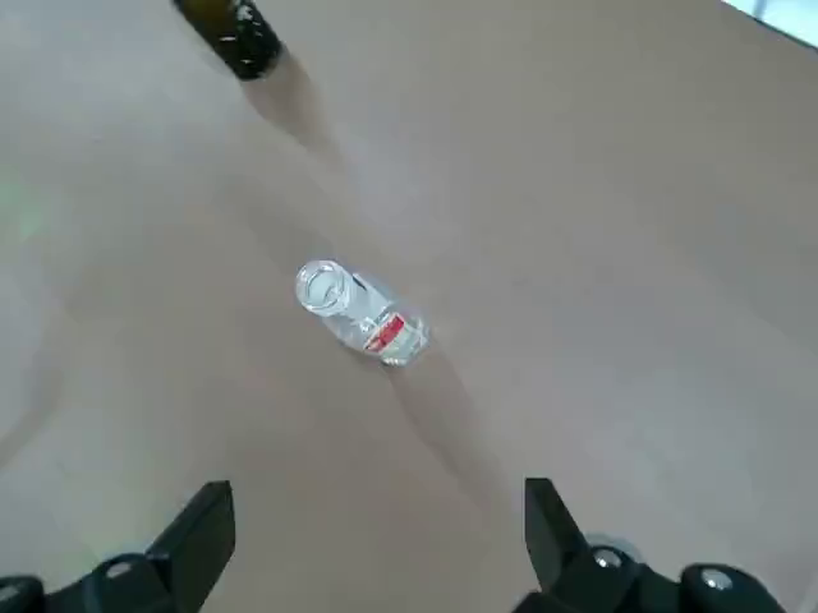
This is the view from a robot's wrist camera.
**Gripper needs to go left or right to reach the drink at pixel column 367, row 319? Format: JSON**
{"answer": "left"}

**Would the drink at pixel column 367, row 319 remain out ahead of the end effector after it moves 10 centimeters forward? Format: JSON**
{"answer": true}

